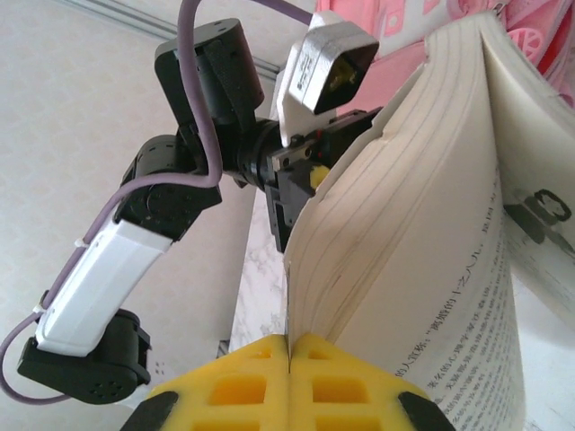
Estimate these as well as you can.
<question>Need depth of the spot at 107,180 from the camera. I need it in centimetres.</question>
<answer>78.1</answer>
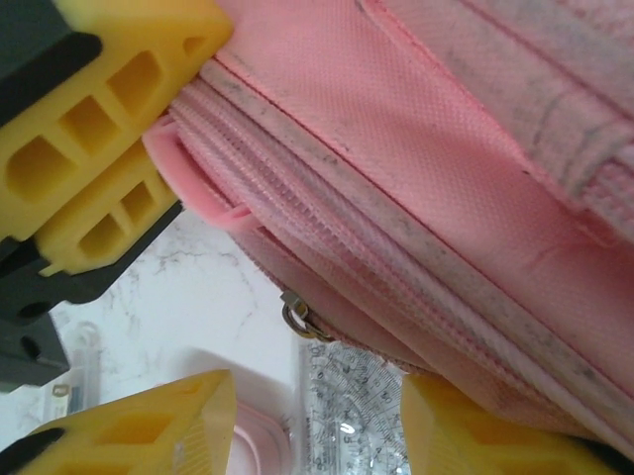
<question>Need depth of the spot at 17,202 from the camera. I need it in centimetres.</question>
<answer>6.2</answer>
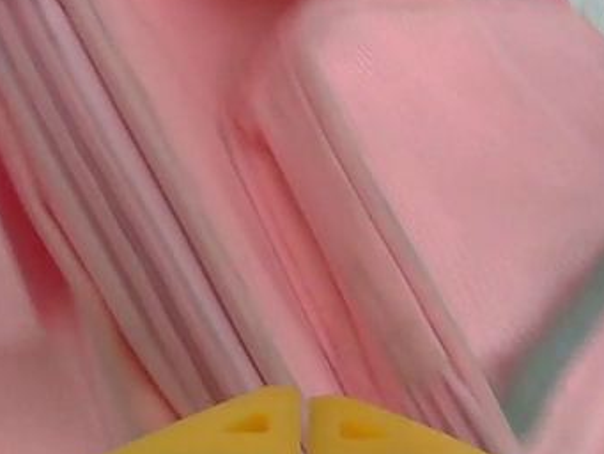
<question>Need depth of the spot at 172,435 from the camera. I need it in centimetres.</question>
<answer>7.7</answer>
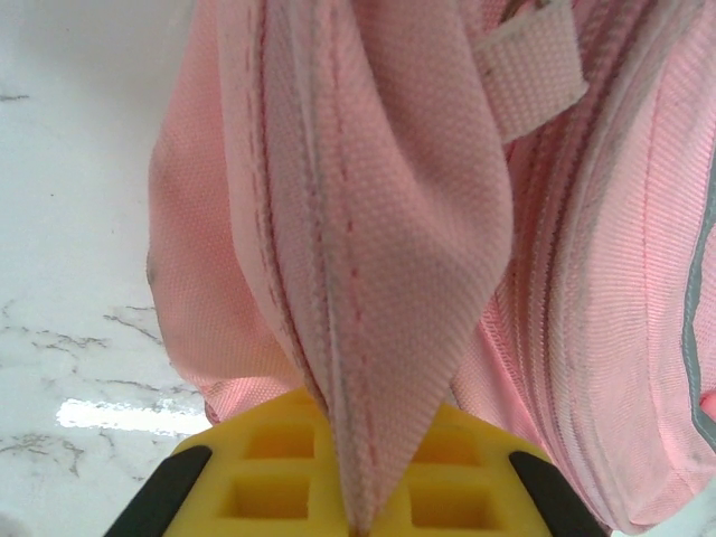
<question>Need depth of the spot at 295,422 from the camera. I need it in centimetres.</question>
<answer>7.2</answer>
